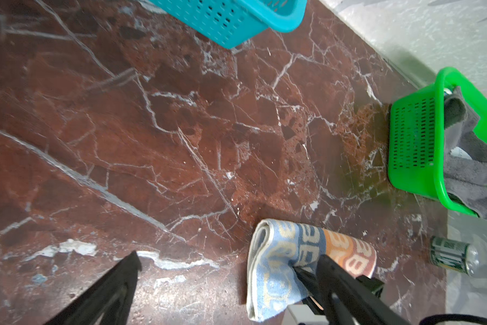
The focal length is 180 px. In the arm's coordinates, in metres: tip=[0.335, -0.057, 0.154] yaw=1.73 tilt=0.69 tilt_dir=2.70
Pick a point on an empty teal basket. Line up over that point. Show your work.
Empty teal basket: pixel (234, 17)
Where the gripper would land: (174, 216)
Gap right in the image ≈ 0.046 m
Gap up in the image ≈ 0.205 m
Image right, in the arm's axes = (cos(yaw), sin(yaw)) = (cos(1.73), sin(1.73)) = (-0.159, 0.987)
Image up, in the arm's axes = (-sin(yaw), cos(yaw)) = (-0.987, -0.159)
Move = gap right × image right + gap up × image up = 0.046 × (-0.159, 0.987) + 0.205 × (-0.987, -0.159) = (-0.210, 0.013) m
Goal = tip + move = (0.335, -0.057) + (-0.210, 0.013) = (0.125, -0.044) m
Length of the move = √((-0.210)² + 0.013²) = 0.210 m
Lined up to begin with (within 0.02 m)? 0.210 ≥ 0.02, so no
